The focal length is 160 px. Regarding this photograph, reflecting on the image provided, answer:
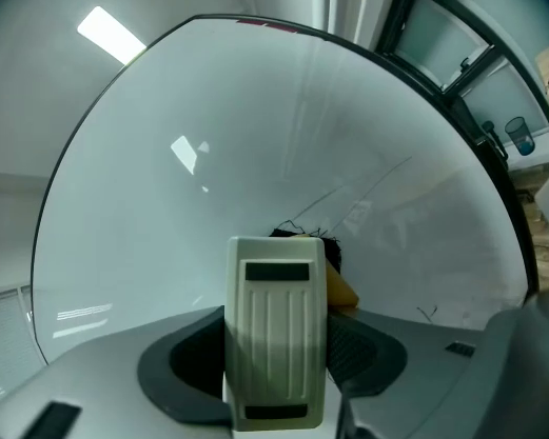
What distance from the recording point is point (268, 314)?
116 millimetres

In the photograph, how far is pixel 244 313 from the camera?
0.12 metres

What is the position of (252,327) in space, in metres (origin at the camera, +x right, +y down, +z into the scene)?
(-0.018, 0.088, 0.112)

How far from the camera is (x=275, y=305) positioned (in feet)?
0.39

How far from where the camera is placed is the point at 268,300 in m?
0.12

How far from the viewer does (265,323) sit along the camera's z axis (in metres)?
0.11

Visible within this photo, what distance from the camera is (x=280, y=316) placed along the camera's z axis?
0.382 feet

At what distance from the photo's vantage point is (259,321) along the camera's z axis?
114 mm

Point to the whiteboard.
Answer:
[247, 123]

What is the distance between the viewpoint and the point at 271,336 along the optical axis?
0.11 metres
